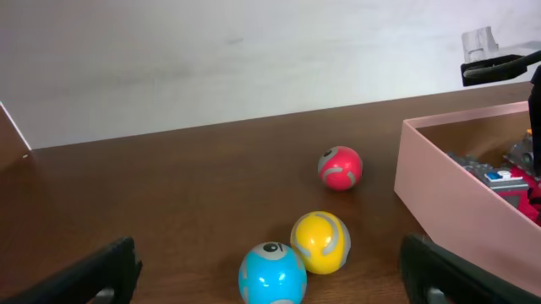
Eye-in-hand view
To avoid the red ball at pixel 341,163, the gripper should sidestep left.
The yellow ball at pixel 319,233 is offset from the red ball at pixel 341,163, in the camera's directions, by 4.4cm to the left, 6.0cm down and 10.0cm back.
